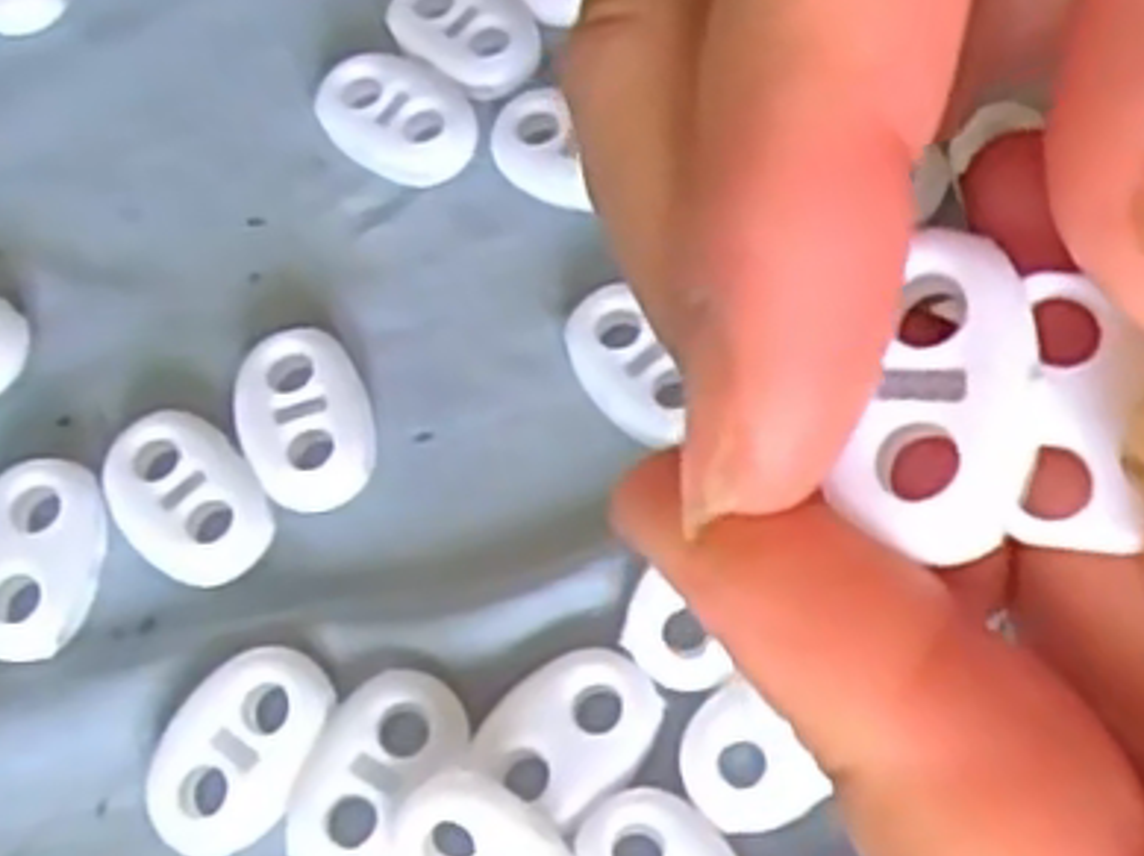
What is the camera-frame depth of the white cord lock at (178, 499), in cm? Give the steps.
Opposite edges: (130, 425), (242, 576)
Actual size across the line of sight ≈ 2.2 cm
Apparent size = √((242 − 130)² + (576 − 425)²) = 188 px
Focal length ≈ 1650 px
Distance from the camera = focal length × actual size / apparent size = 1650 × 2.2 / 188 = 19.3 cm
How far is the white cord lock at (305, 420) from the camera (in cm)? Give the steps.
Opposite edges: (304, 327), (304, 514)
Actual size across the line of sight ≈ 2.2 cm
Apparent size = 514 − 327 = 187 px
Distance from the camera = focal length × actual size / apparent size = 1650 × 2.2 / 187 = 19.4 cm
